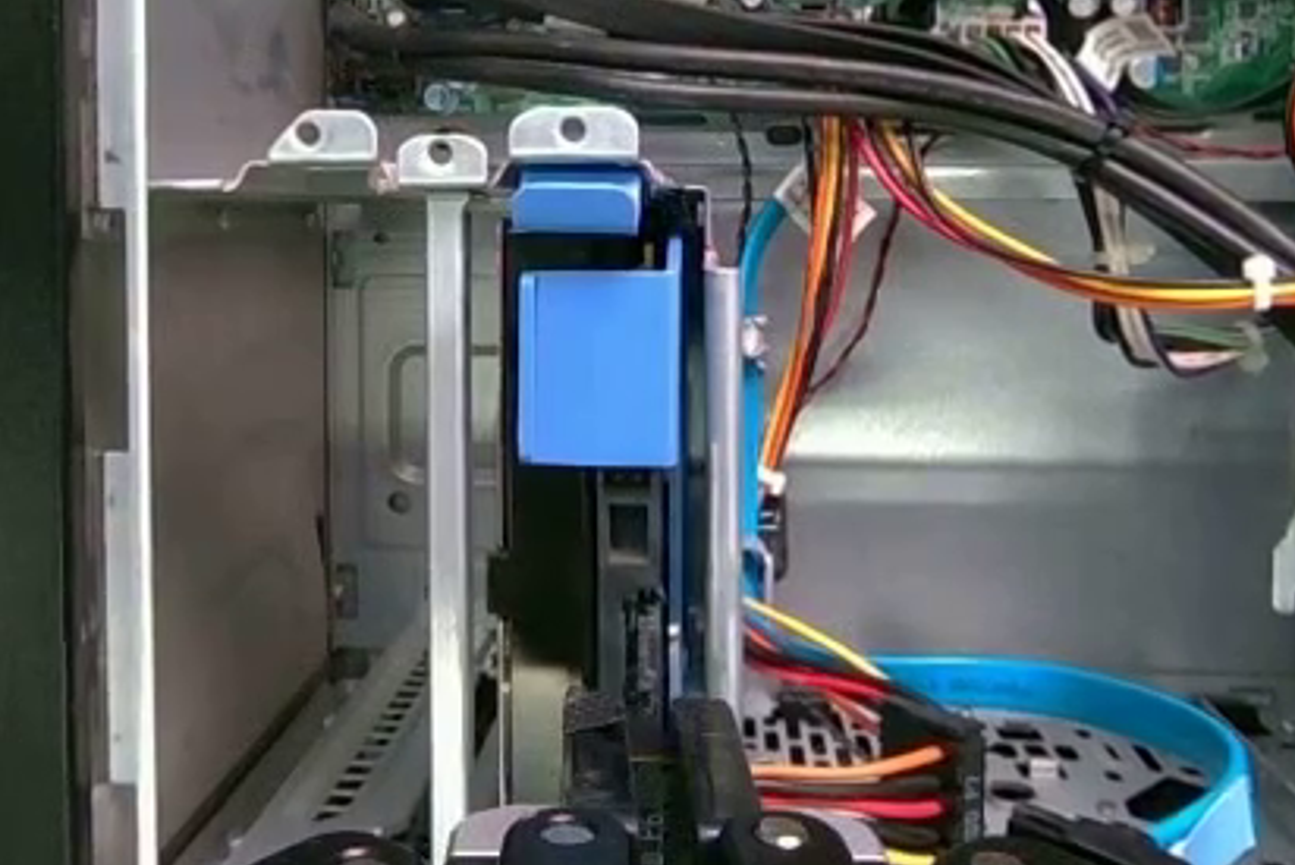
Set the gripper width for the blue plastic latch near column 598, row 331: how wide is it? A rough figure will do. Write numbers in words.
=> Twenty-two millimetres.
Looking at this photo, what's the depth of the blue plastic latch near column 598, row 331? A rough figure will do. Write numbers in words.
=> One hundred sixty-nine millimetres.
